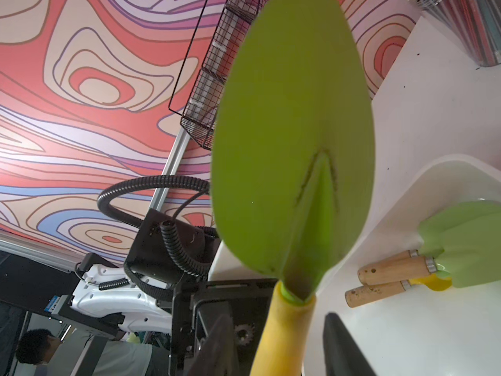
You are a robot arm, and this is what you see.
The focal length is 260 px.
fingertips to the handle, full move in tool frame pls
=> Right by 0.000 m; down by 0.006 m; back by 0.004 m.
